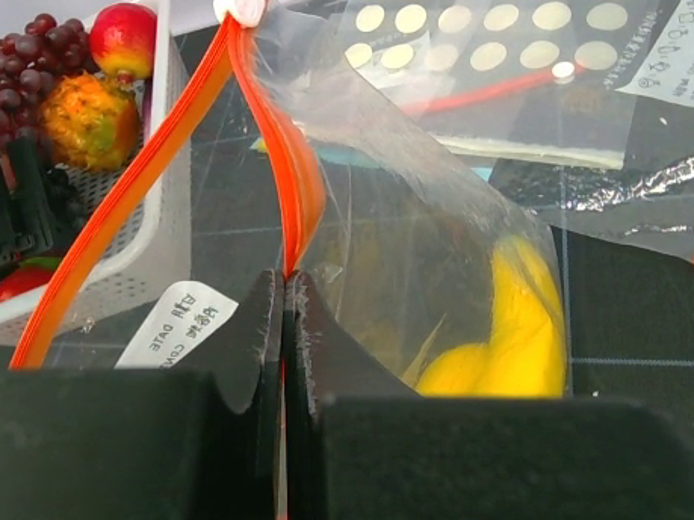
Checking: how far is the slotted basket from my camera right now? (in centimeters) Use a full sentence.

In this image, the depth of the slotted basket is roughly 41.5 cm.

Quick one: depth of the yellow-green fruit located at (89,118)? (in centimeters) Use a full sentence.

The camera is separated from the yellow-green fruit located at (89,118) by 55.9 cm.

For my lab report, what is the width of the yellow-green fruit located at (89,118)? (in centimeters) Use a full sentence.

Side to side, the width of the yellow-green fruit located at (89,118) is about 8.9 cm.

